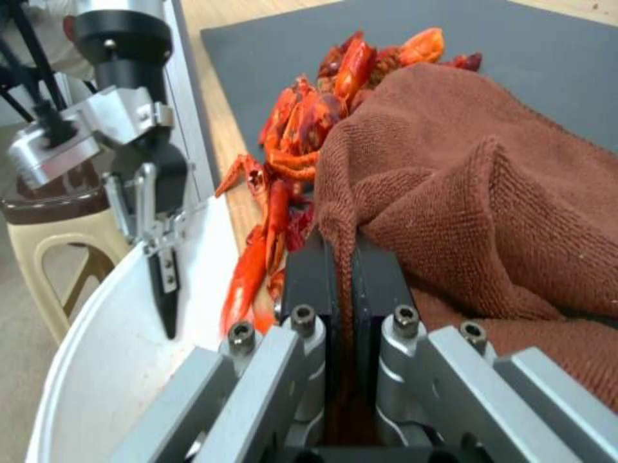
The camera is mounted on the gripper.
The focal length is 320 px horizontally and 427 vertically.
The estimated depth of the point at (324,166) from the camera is 13 cm.
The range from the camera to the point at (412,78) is 19 cm.
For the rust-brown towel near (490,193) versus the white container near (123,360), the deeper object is the white container.
